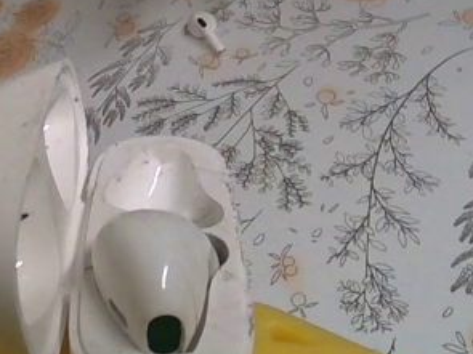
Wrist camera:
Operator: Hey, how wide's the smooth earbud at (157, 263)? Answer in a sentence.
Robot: It's about 13 millimeters across.
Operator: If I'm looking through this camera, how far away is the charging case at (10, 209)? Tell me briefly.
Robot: Maybe 61 millimeters.
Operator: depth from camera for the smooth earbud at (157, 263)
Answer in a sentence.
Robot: The smooth earbud at (157, 263) sits about 65 millimeters away.
